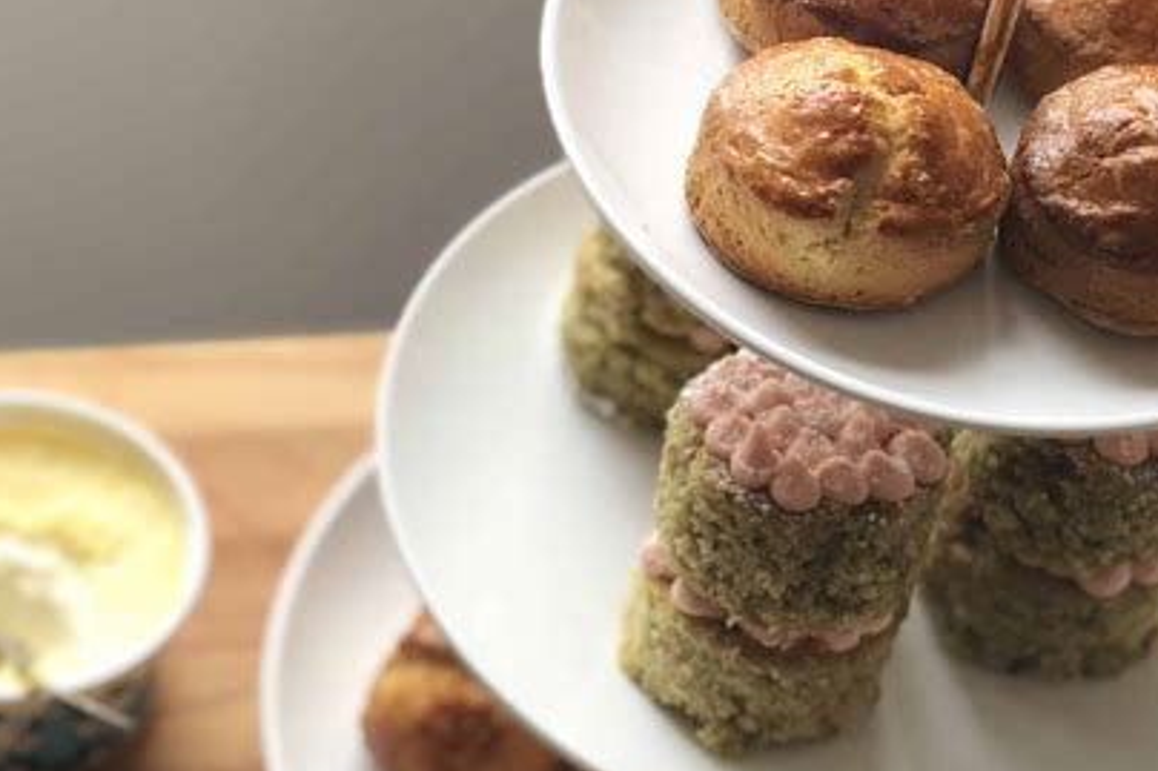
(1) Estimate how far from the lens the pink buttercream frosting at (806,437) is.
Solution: I'd say 0.601 metres.
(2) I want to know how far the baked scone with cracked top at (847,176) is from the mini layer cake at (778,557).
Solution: Around 0.087 metres, point to point.
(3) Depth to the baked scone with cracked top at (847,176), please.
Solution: 0.545 metres, roughly.
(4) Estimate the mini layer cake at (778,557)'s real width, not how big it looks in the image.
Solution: Maybe 0.047 metres.
